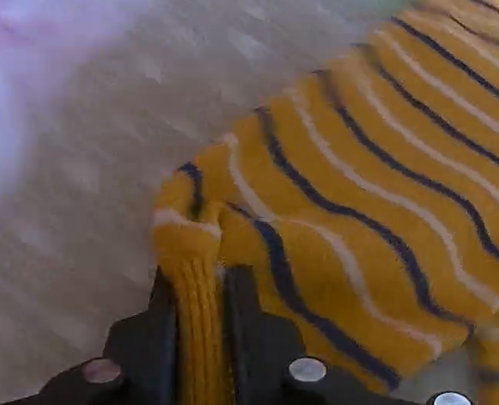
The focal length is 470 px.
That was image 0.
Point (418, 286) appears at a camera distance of 14 centimetres.
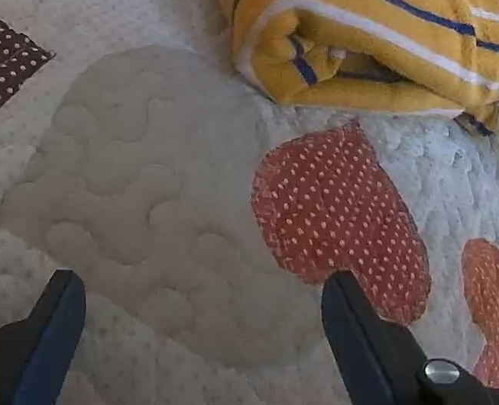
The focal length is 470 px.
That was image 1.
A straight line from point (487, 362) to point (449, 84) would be 13 centimetres long.
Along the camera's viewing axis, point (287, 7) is 16 centimetres out.
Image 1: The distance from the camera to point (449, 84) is 20 centimetres.
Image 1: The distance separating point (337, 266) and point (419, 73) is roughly 9 centimetres.
